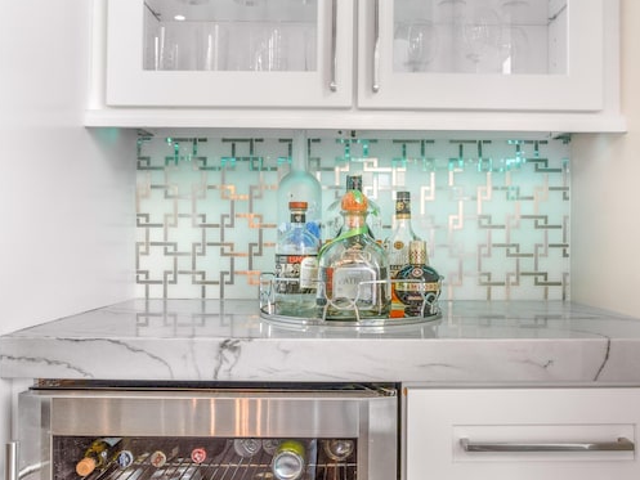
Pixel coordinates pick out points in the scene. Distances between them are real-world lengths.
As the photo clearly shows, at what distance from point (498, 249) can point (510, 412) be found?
68 centimetres

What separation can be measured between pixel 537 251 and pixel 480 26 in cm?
59

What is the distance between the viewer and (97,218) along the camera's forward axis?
1298 millimetres

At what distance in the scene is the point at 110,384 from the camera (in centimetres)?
96

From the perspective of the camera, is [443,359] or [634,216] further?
[634,216]

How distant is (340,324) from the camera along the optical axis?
106 centimetres

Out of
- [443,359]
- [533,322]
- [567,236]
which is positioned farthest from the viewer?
[567,236]

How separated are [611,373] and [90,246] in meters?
1.03

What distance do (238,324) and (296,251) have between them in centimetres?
26

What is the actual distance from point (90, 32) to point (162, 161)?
384mm

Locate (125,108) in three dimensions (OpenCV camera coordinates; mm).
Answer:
(-412, -279, 1249)

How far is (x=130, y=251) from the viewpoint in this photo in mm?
1501

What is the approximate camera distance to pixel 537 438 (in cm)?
90

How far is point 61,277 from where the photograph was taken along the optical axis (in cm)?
113

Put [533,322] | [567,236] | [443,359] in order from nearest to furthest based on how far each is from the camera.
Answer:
[443,359] < [533,322] < [567,236]

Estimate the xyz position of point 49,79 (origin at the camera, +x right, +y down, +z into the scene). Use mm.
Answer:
(-494, -295, 1083)

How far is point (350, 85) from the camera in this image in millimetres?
1217

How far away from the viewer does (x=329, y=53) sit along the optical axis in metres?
1.22

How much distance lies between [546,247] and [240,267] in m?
0.81

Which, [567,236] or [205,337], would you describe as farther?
[567,236]

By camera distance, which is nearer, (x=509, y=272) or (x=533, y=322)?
(x=533, y=322)

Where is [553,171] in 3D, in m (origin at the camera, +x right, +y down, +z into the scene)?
(0.61, -0.18, 1.51)

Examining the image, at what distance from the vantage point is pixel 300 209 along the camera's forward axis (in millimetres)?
1283
